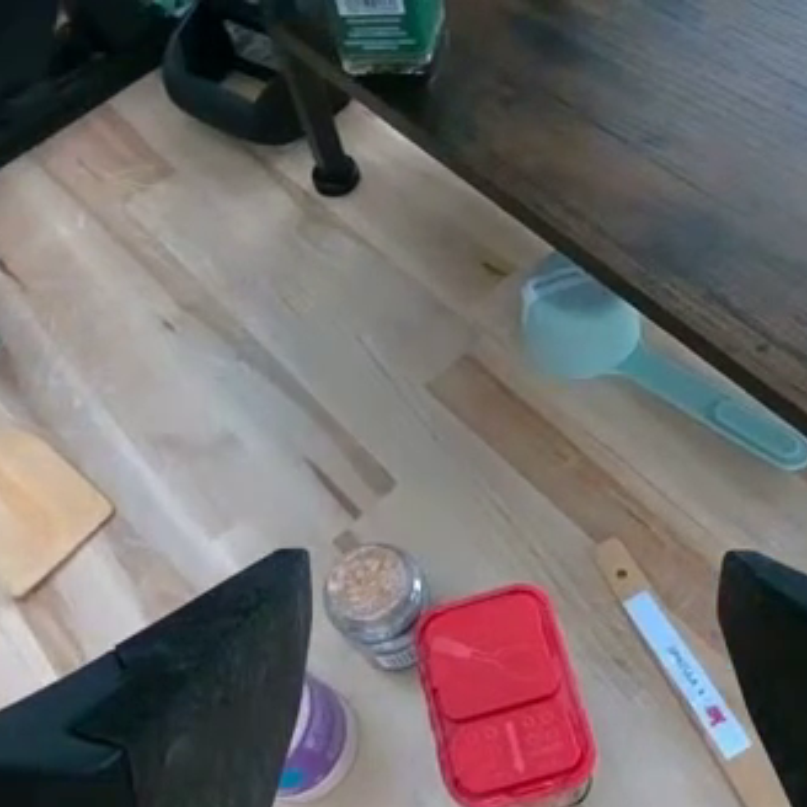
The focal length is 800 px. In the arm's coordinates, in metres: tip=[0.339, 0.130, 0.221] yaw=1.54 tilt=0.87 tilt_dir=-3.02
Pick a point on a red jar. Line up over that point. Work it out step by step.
Red jar: pixel (510, 724)
Going straight down, the gripper lands at: (565, 747)
Offset right in the image: about -0.016 m
Offset up in the image: about 0.008 m
Image right, in the arm's axes = (cos(yaw), sin(yaw)) = (cos(1.54), sin(1.54)) = (0.031, 1.000)
Image up, in the arm's axes = (-sin(yaw), cos(yaw)) = (-1.000, 0.031)
Move = offset right * image right + offset up * image up = -0.016 * (0.031, 1.000) + 0.008 * (-1.000, 0.031) = (-0.008, -0.016) m
New position = tip + move = (0.339, 0.130) + (-0.008, -0.016) = (0.331, 0.114) m
Distance to move = sqrt((-0.008)^2 + (-0.016)^2) = 0.018 m
Lined up before the move (within 0.02 m)? 0.018 < 0.02, so yes
